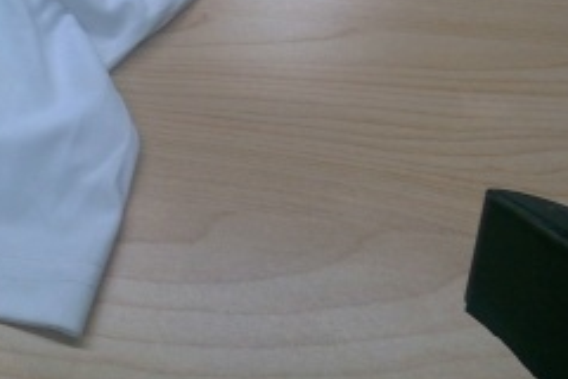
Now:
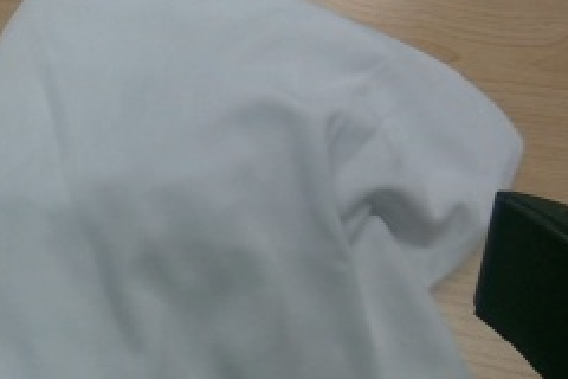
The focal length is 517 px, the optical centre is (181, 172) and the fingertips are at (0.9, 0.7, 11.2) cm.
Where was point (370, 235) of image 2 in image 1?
[61, 25]
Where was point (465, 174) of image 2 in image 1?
out of view
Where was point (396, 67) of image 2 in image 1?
out of view
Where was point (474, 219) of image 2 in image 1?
[141, 11]
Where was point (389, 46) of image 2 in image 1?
out of view
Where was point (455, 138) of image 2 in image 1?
out of view
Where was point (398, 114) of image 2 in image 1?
out of view
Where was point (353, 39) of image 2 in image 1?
out of view
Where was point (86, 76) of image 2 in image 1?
out of view
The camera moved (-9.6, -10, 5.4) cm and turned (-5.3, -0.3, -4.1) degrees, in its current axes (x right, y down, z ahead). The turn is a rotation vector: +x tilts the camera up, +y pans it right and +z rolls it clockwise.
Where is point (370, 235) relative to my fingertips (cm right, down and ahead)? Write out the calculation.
Match in image 1: (61, 25)
Lens distortion: small
Without the rotation = (61, 25) rotated by (5.3, 0.3, 4.1) degrees = (73, -36)
Parallax in x = 73 - 370 = -297 px
Pixels from centre = 73 - 181 = -108 px
Depth = (focal length * move right - pixels from centre * move ahead) / parallax = (517 * (-9.6) - (-108) * 5.4) / (-297) = (-4963.2 - (-583.2)) / (-297) = -4380 / (-297) = 14.7 cm
Right of the camera = (x - centre x) * depth / focal length = (370 - 181) * 14.7 / 517 = 5.4 cm
Down from the camera = (y - centre y) * depth / focal length = (235 - 172) * 14.7 / 517 = 1.8 cm
From the fingertips = (right, down, depth) - fingertips = (5.4, 1.8, 14.7) - (0.9, 0.7, 11.2) = (4.5, 1.1, 3.5) cm
If I closed now, would that point be between the fingertips? no
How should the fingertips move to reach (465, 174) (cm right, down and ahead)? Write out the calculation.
Match in image 1: out of view, so can't triangulate
Estimated depth ~ 15.8 cm
Right of the camera = (x - centre x) * depth / focal length = (465 - 181) * 15.8 / 517 = 8.7 cm
Down from the camera = (y - centre y) * depth / focal length = (174 - 172) * 15.8 / 517 = 0.1 cm
From the fingertips = (right, down, depth) - fingertips = (8.7, 0.1, 15.8) - (0.9, 0.7, 11.2) = (7.8, -0.6, 4.6) cm
If I closed now, would that point be between the fingertips? no
